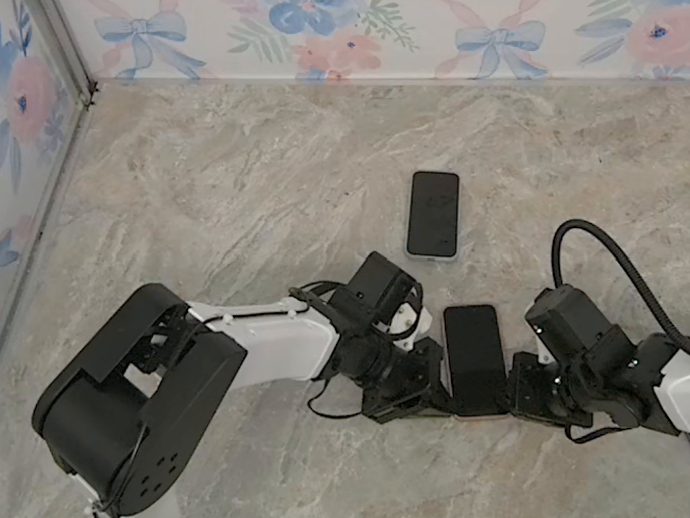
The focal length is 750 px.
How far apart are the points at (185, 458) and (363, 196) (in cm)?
63.5
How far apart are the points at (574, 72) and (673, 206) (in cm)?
29.5
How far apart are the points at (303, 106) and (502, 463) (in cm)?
62.1
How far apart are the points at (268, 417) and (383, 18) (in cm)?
61.6
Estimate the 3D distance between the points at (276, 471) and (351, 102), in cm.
57.9
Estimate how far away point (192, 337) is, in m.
0.53
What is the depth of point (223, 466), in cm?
85.5
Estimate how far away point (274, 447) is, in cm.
86.7
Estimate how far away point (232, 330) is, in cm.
54.3
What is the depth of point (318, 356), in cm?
66.9
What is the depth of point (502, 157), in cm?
114.7
